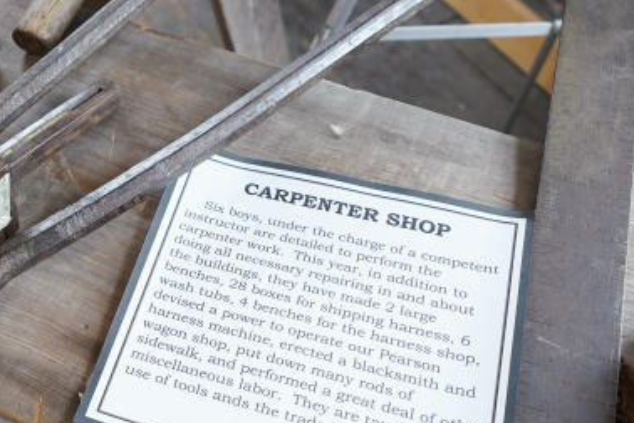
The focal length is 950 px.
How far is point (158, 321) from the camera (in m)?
0.573
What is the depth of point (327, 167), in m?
0.639
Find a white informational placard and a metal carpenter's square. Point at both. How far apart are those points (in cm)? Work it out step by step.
White informational placard: pixel (324, 343), depth ≈ 56.1 cm
Metal carpenter's square: pixel (566, 355), depth ≈ 53.6 cm
Gap in the image plane ≈ 13.3 cm
Depth gap = 56.1 − 53.6 = 2.5 cm
Straight-line distance = √(gap in the image plane² + depth gap²) = √(13.3² + 2.5²) = 13.5 cm
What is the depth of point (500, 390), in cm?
53.3
